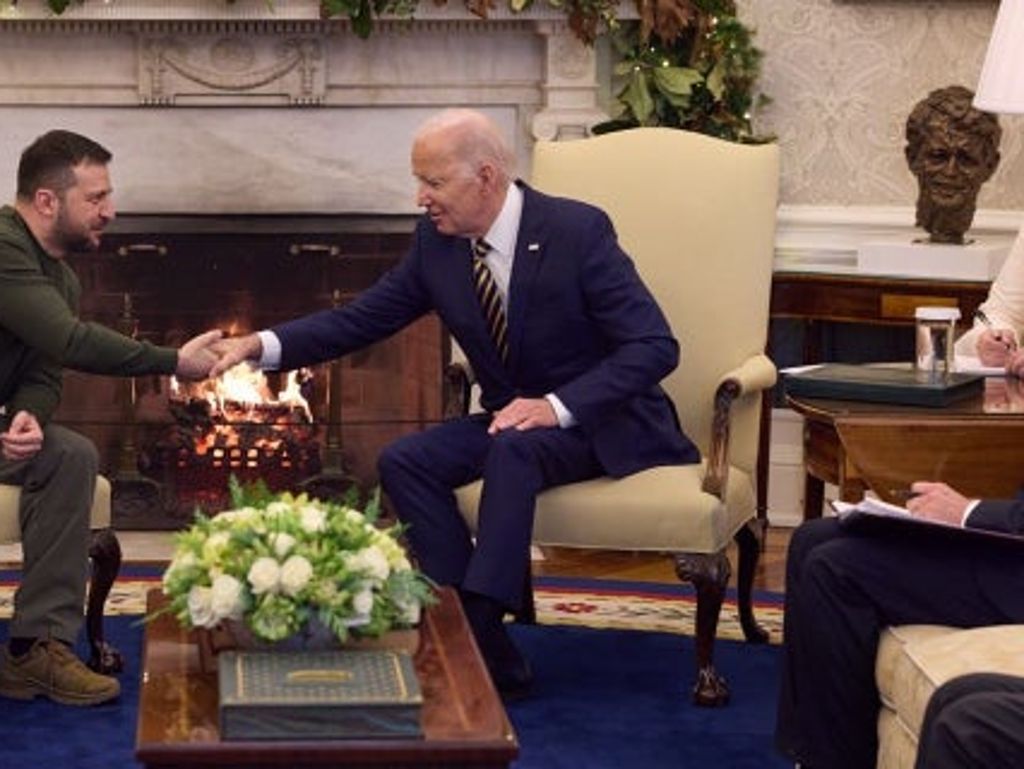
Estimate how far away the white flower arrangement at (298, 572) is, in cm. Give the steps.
Endpoints: (168, 564), (434, 600)
Actual span ≈ 38.6 cm
Span in pixels = √((434 - 168)² + (600 - 564)²) = 268 px
Focal length ≈ 2190 px
Distance from the camera = focal length · actual span / span in pixels = 2190 · 38.6 / 268 = 315.4 cm
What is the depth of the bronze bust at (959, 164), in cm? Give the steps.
Endpoints: (953, 85), (953, 244)
Actual span ≈ 40.3 cm
Span in pixels = 244 - 85 = 159 px
Distance from the camera = focal length · actual span / span in pixels = 2190 · 40.3 / 159 = 555.1 cm
